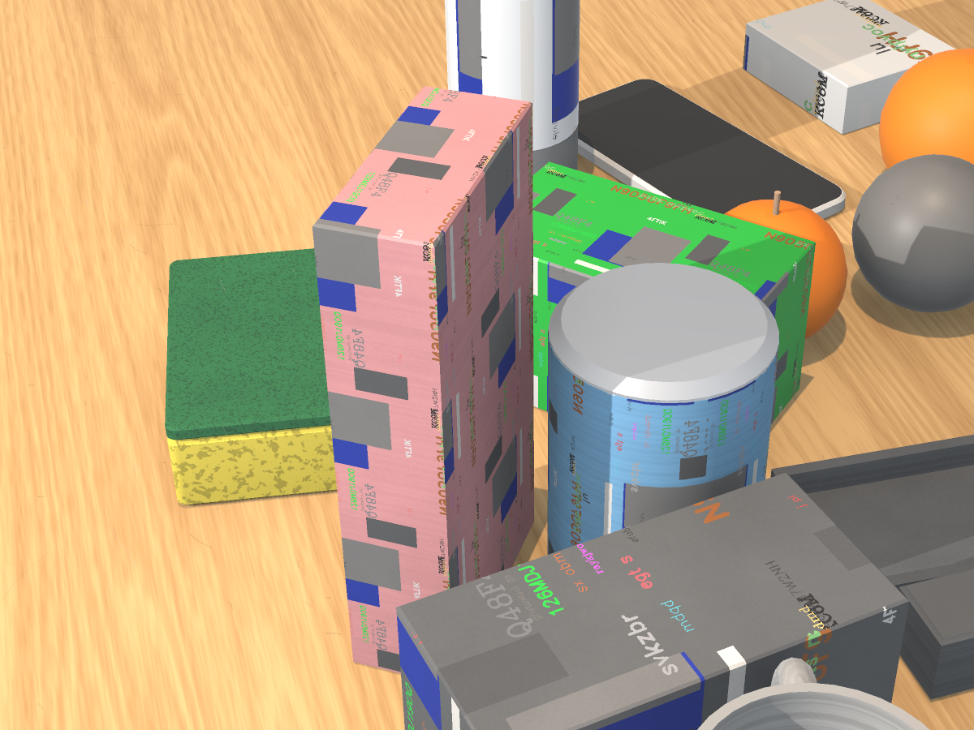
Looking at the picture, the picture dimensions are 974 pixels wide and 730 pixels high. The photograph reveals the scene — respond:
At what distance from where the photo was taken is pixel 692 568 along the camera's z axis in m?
0.52

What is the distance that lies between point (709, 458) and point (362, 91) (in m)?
0.43

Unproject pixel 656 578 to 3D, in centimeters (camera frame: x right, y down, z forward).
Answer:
(5.0, 6.3, 51.2)

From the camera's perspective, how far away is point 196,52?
95.6 cm

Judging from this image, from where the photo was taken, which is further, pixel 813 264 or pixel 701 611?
pixel 813 264

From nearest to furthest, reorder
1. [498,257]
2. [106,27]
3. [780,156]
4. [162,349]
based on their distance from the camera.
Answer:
[498,257] → [162,349] → [780,156] → [106,27]

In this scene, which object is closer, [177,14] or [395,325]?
[395,325]

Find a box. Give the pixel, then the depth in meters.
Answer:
[836,57], 0.876 meters

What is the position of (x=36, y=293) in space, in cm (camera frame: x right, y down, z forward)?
(-20.0, -3.2, 77.0)

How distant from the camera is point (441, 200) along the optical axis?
1.608 feet

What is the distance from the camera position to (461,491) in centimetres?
54.1

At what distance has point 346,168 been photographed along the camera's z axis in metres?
0.85

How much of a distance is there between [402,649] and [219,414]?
0.16 metres

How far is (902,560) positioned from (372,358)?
0.742 feet

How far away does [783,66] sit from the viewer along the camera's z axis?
89.4 centimetres

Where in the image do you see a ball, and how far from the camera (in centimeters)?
(919,234), 70.2 centimeters

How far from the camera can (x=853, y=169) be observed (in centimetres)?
84.1

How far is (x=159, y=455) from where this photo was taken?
2.223 ft

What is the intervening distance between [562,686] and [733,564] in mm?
71
